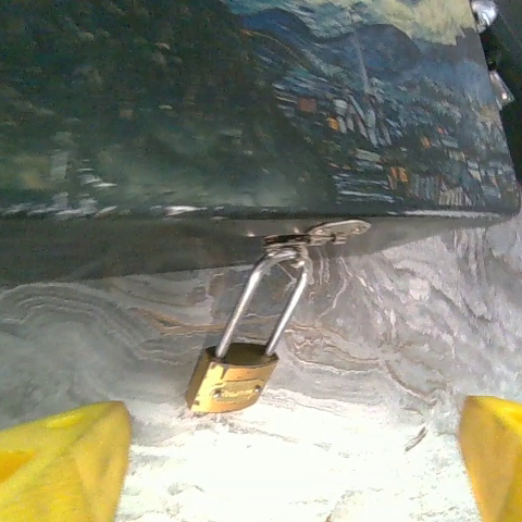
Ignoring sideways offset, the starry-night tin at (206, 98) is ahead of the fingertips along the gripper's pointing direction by 3.2 cm.
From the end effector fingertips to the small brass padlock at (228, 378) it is 6.7 cm.
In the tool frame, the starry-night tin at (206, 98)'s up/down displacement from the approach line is 6.4 cm up.
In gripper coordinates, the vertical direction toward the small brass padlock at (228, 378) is down.
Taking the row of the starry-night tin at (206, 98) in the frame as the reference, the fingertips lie below it.
